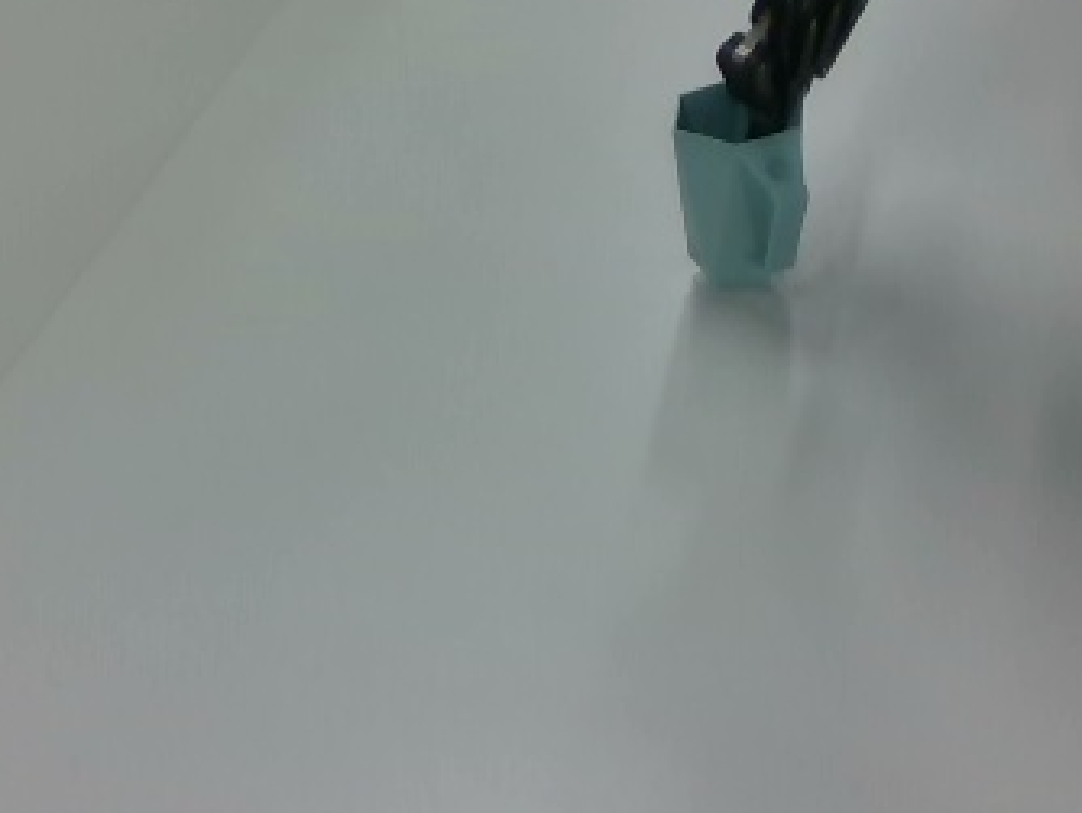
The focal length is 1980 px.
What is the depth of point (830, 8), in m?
1.173
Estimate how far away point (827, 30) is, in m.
1.185
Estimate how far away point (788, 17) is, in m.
1.150
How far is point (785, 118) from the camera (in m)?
1.220
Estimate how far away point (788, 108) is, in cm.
122.4
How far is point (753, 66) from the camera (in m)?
1.150
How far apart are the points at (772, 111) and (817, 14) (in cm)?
7.5
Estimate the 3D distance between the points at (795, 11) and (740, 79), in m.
0.055
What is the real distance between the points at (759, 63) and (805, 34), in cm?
3.8
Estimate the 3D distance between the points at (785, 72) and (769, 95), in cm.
1.9
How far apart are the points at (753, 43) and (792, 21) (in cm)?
3.0
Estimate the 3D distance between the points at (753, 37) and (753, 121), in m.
0.088
